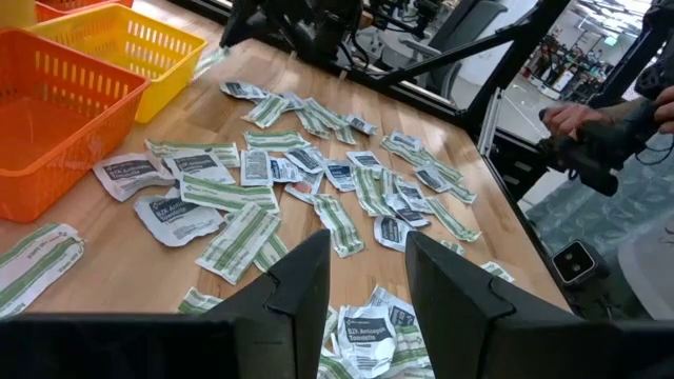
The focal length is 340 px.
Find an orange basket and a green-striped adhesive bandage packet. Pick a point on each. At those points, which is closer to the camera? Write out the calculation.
Orange basket: at (68, 95), depth ≈ 31.0 cm
Green-striped adhesive bandage packet: at (225, 258), depth ≈ 26.7 cm
Compare the depths: 26.7 < 31.0
Answer: green-striped adhesive bandage packet
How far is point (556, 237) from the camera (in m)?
2.526
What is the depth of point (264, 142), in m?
0.413
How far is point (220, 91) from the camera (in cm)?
47.3
